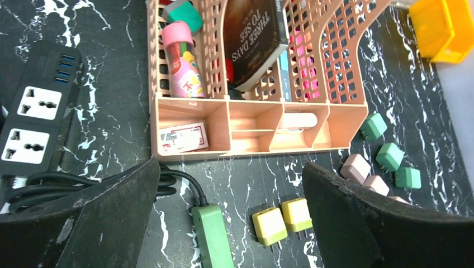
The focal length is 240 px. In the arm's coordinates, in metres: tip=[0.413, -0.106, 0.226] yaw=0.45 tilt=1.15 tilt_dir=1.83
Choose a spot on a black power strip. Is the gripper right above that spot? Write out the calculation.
Black power strip: at (35, 128)
Where the gripper would land: (175, 179)
Gap right in the picture ≈ -0.154 m
Gap up in the picture ≈ 0.049 m
Picture right, in the arm's axes = (cos(yaw), sin(yaw)) = (cos(0.45), sin(0.45)) = (0.900, 0.435)
Picture up, in the arm's axes = (-sin(yaw), cos(yaw)) = (-0.435, 0.900)
Move = gap right × picture right + gap up × picture up = -0.154 × (0.900, 0.435) + 0.049 × (-0.435, 0.900) = (-0.160, -0.023) m
New position = tip + move = (0.413, -0.106) + (-0.160, -0.023) = (0.253, -0.129) m
Length of the move = √((-0.160)² + (-0.023)²) = 0.162 m
Lined up (within 0.02 m)? 0.162 ≥ 0.02, so no
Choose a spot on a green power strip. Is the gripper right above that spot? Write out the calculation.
Green power strip: at (208, 220)
Where the gripper would land: (175, 179)
Gap right in the picture ≈ 0.039 m
Gap up in the picture ≈ -0.050 m
Picture right, in the arm's axes = (cos(yaw), sin(yaw)) = (cos(0.45), sin(0.45)) = (0.900, 0.435)
Picture up, in the arm's axes = (-sin(yaw), cos(yaw)) = (-0.435, 0.900)
Move = gap right × picture right + gap up × picture up = 0.039 × (0.900, 0.435) + (-0.050) × (-0.435, 0.900) = (0.057, -0.028) m
New position = tip + move = (0.413, -0.106) + (0.057, -0.028) = (0.470, -0.134) m
Length of the move = √(0.057² + (-0.028)²) = 0.064 m
Lined up (within 0.02 m)? 0.064 ≥ 0.02, so no
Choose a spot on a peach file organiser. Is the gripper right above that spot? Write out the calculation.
Peach file organiser: at (244, 114)
Where the gripper would land: (175, 179)
Gap right in the picture ≈ 0.096 m
Gap up in the picture ≈ 0.097 m
Picture right, in the arm's axes = (cos(yaw), sin(yaw)) = (cos(0.45), sin(0.45)) = (0.900, 0.435)
Picture up, in the arm's axes = (-sin(yaw), cos(yaw)) = (-0.435, 0.900)
Move = gap right × picture right + gap up × picture up = 0.096 × (0.900, 0.435) + 0.097 × (-0.435, 0.900) = (0.044, 0.129) m
New position = tip + move = (0.413, -0.106) + (0.044, 0.129) = (0.457, 0.023) m
Length of the move = √(0.044² + 0.129²) = 0.136 m
Lined up (within 0.02 m)? 0.136 ≥ 0.02, so no
